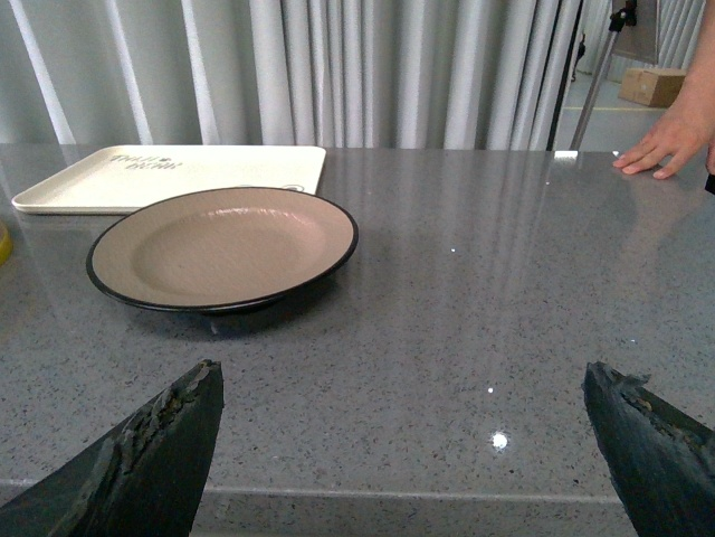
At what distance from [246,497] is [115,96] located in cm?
82.0

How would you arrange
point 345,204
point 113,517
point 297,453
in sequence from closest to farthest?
point 113,517 → point 297,453 → point 345,204

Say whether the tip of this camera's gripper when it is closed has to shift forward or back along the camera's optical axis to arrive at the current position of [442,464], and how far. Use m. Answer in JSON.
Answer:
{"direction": "forward", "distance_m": 0.146}

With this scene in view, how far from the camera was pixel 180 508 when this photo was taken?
8.2 centimetres

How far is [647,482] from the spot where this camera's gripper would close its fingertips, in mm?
52

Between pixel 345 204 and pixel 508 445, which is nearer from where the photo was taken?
pixel 508 445

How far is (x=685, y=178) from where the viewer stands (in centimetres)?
66.8

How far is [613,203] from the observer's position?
1.923 ft

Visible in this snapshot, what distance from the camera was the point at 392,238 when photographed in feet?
1.616

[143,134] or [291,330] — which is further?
[143,134]

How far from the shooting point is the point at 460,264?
0.443 m

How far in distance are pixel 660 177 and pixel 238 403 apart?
69.4cm

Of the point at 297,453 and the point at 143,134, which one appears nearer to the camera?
the point at 297,453

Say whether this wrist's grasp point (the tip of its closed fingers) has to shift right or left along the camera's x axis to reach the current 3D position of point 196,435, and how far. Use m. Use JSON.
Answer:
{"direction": "left", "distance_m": 0.039}

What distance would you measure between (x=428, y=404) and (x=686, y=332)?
227 mm

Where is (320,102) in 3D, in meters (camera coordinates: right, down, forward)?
(-0.064, -0.289, 0.749)

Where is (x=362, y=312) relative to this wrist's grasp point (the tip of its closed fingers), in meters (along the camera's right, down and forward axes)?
(-0.004, 0.010, 0.272)

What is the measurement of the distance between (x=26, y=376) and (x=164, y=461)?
30.4cm

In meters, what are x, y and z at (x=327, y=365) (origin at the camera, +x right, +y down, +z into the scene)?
(-0.021, 0.065, 0.316)

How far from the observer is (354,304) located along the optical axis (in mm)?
382

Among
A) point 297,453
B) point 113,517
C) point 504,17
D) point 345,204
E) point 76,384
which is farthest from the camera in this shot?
point 504,17

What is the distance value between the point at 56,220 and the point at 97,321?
25.5 cm

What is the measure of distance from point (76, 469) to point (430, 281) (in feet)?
1.204

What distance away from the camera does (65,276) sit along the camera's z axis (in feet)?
1.382

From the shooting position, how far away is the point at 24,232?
0.506 meters

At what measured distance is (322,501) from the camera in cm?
23.1

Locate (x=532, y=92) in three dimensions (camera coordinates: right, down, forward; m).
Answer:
(0.299, -0.311, 0.757)
